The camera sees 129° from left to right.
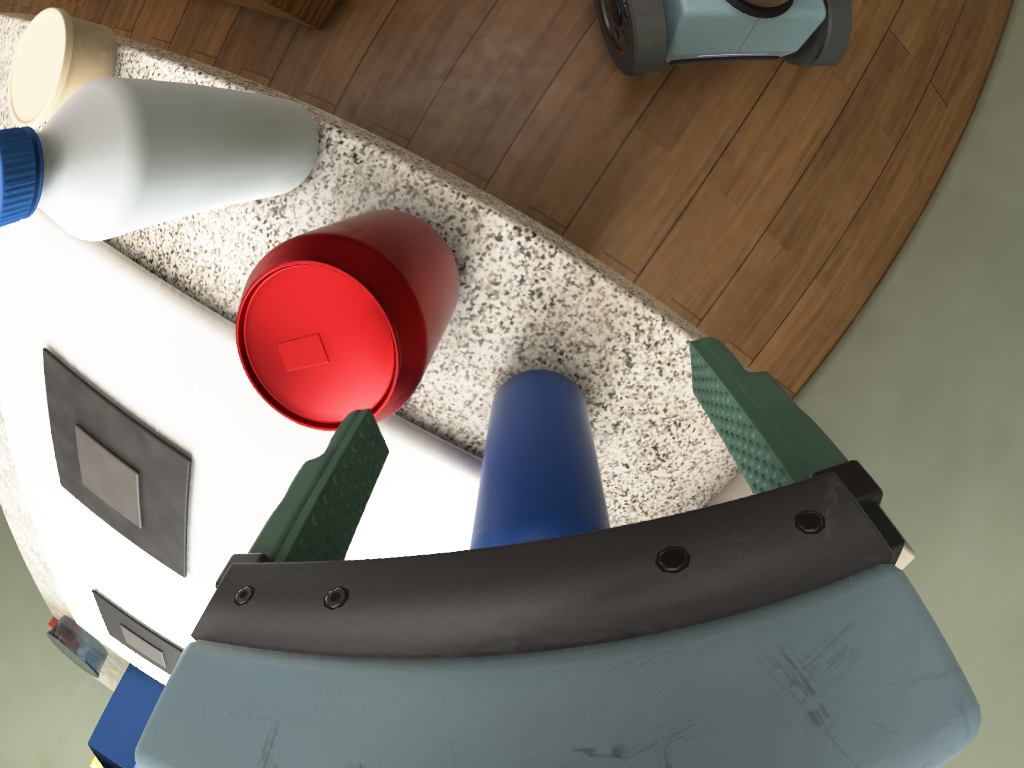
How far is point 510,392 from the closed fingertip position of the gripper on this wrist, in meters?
0.153

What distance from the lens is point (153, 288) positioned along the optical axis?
286mm

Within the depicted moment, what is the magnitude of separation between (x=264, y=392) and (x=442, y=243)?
0.451ft

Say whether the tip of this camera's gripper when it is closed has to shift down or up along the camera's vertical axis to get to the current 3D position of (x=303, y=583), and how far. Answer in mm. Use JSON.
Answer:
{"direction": "down", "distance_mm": 28}

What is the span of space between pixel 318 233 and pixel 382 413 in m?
0.088

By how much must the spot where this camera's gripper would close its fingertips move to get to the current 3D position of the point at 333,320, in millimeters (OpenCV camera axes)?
(-82, -33, 30)

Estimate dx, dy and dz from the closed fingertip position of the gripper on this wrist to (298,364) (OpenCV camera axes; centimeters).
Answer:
(-10.3, -1.4, 3.9)

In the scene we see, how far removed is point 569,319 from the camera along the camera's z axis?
0.311 metres

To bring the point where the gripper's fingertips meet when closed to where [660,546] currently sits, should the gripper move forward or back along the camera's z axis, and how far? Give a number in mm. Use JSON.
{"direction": "back", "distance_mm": 95}

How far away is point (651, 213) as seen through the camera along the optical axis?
1120 mm

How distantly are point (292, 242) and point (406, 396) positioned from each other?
0.088 m

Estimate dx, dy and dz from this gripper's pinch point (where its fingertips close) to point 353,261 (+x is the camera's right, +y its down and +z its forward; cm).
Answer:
(-7.2, -5.6, 2.3)

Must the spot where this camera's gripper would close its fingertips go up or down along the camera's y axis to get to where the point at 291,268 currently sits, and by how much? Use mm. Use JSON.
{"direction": "up", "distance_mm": 54}

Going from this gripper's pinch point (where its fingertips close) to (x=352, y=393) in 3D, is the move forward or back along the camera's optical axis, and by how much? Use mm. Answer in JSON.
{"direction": "forward", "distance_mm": 45}

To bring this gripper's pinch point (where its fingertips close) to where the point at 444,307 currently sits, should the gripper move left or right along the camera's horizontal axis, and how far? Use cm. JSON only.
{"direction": "left", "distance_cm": 4.2}

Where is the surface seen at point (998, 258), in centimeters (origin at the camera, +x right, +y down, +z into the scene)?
(134.6, -34.7, 69.7)

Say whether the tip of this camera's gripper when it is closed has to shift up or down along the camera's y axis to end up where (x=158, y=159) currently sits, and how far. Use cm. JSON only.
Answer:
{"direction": "up", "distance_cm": 9.2}

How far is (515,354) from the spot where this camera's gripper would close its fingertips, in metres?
0.174

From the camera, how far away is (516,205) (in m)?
1.129

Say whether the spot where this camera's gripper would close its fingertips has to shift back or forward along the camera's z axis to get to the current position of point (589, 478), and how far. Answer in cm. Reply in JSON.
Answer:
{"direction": "forward", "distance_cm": 7.5}
